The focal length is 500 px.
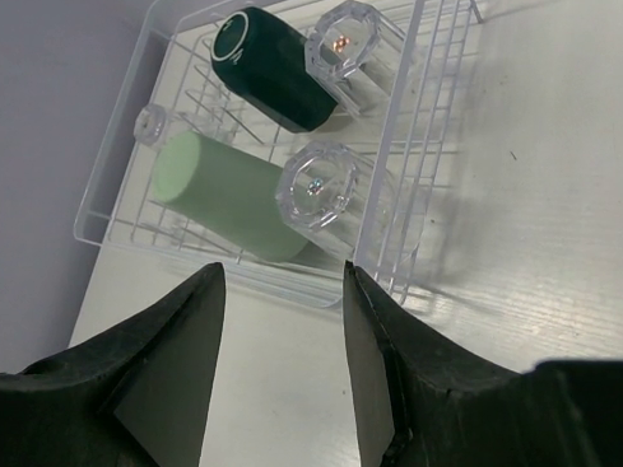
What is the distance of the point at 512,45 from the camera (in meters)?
0.400

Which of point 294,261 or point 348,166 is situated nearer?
point 348,166

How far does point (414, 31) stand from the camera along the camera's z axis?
32.7 cm

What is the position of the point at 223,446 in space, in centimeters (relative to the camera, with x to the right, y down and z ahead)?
(-8.5, 20.4, 48.5)

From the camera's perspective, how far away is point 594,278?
1.052 ft

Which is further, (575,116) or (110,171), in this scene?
(110,171)

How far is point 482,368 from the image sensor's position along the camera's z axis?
0.076 m

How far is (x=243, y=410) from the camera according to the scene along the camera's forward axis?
0.480 metres

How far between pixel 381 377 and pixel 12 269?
2.510 feet

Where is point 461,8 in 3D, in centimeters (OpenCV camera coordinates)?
(13.4, -20.1, 44.1)

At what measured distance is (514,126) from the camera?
0.382 meters

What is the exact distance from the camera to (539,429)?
0.036 m

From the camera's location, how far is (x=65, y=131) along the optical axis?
73.7cm

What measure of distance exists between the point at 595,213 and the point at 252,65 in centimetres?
27.8

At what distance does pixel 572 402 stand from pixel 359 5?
37.6cm

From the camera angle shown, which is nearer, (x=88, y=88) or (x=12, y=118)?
(x=12, y=118)

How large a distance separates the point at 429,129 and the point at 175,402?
36.0 centimetres

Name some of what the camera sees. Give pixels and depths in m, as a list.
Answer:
- rack [423, 103]: 0.439 m
